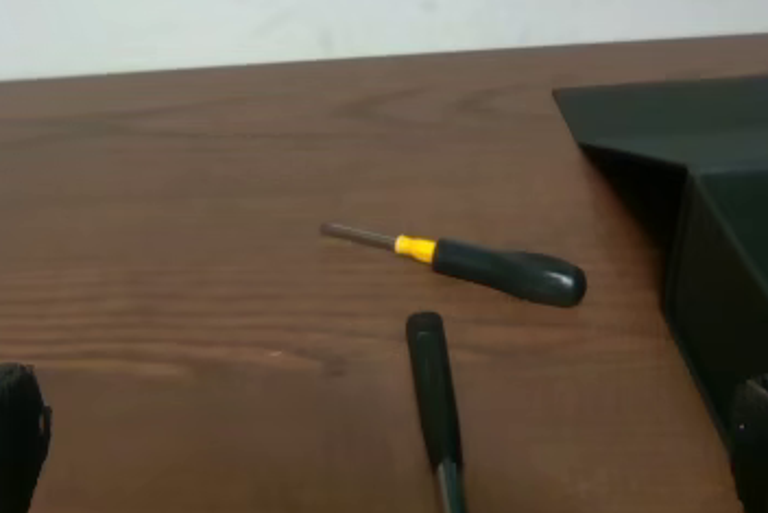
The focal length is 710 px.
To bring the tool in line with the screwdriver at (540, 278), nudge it right.
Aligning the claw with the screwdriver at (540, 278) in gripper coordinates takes 0.07 m to the right and 0.13 m down.
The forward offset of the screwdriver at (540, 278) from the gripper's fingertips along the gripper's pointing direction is 0.21 m.
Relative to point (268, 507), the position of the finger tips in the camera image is higher.
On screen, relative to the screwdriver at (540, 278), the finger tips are lower.
